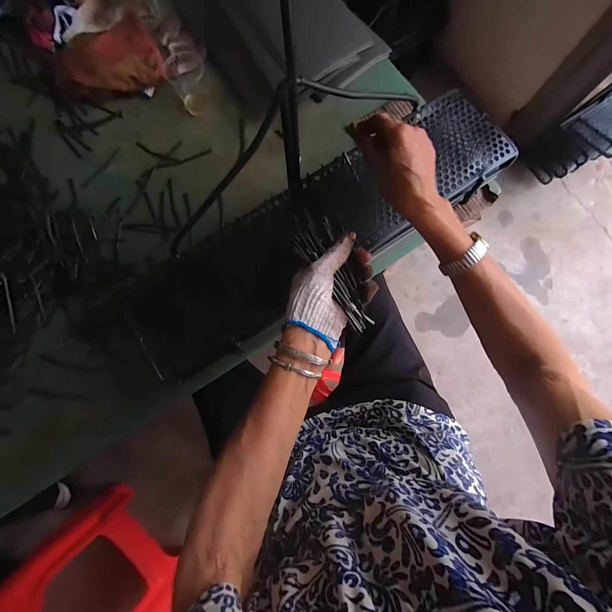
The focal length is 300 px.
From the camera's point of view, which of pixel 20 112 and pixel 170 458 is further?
pixel 170 458

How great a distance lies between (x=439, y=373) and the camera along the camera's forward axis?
41.41 inches

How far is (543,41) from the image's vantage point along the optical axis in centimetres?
108.0

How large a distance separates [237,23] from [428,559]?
768 mm

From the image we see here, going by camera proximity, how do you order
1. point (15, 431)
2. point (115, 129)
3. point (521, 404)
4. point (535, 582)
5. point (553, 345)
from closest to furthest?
point (535, 582), point (553, 345), point (521, 404), point (15, 431), point (115, 129)

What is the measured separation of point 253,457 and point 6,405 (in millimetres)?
456

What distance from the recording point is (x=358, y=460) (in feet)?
1.259

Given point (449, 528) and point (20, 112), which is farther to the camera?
point (20, 112)

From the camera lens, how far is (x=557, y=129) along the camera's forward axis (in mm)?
992

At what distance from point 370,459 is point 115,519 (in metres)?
0.839

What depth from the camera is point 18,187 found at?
51.1 cm

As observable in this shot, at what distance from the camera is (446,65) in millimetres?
1325

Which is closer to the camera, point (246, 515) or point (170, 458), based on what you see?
point (246, 515)

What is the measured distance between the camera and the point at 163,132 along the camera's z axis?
0.544m

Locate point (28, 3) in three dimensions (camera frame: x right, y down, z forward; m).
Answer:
(-0.477, -0.522, 0.514)

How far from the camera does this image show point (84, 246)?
47.9cm

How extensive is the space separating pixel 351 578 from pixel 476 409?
3.294 ft

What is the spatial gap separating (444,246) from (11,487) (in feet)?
2.318

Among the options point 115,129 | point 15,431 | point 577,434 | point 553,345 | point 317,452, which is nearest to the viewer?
point 577,434

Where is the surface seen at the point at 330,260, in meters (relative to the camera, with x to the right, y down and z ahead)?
(0.027, -0.049, 0.324)

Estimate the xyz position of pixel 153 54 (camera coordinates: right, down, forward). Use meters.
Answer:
(-0.275, -0.454, 0.534)

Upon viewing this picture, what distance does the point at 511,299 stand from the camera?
32.4cm

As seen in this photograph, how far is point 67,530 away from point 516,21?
7.161 feet
